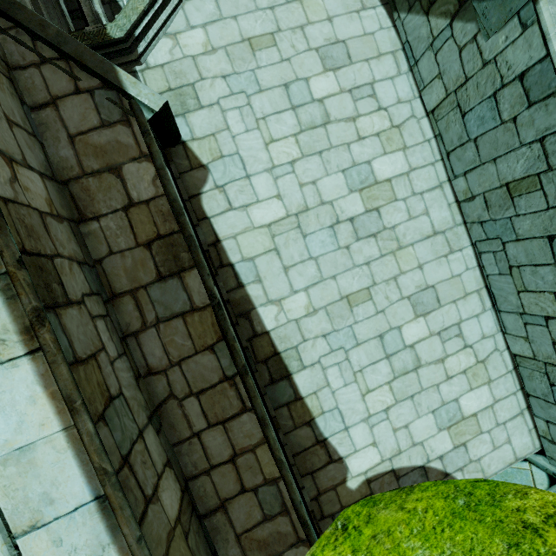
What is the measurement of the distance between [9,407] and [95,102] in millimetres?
2729

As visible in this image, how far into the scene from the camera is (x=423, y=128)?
4.01 m

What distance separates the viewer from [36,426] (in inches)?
68.1

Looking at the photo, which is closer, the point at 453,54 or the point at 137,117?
the point at 137,117

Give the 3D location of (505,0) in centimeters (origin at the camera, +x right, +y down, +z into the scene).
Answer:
(216, -264, 264)

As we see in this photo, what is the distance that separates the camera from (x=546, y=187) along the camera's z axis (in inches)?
114

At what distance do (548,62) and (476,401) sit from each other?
412cm

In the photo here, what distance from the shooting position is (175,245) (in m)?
2.83

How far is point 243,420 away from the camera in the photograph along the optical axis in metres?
2.91

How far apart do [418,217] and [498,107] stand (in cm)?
143

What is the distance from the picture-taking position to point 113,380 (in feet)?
7.44

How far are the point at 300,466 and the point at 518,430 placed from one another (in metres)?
3.38

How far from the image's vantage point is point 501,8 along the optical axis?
2.69m

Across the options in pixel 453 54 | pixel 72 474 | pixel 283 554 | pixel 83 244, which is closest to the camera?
pixel 72 474

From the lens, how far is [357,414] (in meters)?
3.84

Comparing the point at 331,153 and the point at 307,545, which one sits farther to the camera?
the point at 331,153

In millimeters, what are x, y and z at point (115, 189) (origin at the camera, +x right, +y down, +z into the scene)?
(-1612, -873, 2752)

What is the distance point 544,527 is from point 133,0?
5.51 m

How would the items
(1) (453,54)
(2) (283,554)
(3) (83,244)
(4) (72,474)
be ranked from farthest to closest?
(1) (453,54), (2) (283,554), (3) (83,244), (4) (72,474)

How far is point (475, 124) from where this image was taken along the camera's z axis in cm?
334

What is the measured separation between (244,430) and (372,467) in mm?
2183

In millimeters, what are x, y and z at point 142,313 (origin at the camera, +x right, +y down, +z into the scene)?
(-1350, 352, 2777)

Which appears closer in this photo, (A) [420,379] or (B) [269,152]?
(B) [269,152]
